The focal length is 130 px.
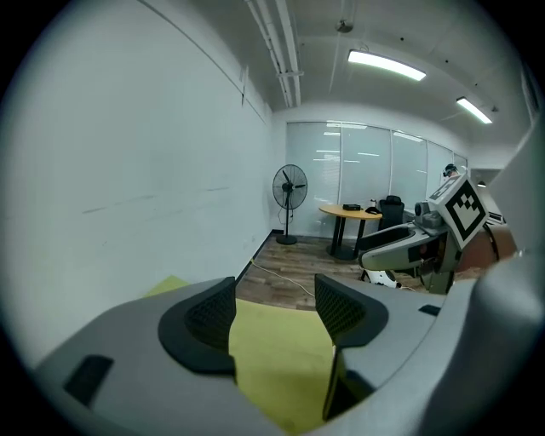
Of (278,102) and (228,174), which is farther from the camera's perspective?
(278,102)

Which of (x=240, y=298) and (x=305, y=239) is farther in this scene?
(x=305, y=239)

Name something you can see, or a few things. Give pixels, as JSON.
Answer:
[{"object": "cloth", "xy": [282, 367]}]

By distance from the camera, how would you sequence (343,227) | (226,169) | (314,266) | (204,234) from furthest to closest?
1. (343,227)
2. (314,266)
3. (226,169)
4. (204,234)

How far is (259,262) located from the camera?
5.710 ft

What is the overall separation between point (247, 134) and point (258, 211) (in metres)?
1.049

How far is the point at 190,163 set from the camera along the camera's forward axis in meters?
0.666

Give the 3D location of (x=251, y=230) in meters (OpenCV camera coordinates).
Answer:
(-0.294, 0.192, 1.674)

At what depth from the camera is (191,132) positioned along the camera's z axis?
62.1 cm

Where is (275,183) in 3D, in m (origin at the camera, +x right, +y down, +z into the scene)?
(0.025, -0.513, 1.991)

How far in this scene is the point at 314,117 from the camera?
206.5 centimetres

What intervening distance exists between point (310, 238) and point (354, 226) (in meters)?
0.938

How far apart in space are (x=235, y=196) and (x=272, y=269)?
3.419 feet

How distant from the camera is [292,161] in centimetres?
237.2

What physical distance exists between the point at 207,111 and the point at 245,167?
723 millimetres

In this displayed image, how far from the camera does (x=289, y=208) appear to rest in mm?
2278

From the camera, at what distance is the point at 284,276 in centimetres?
147.8

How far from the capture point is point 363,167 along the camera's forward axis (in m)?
2.097
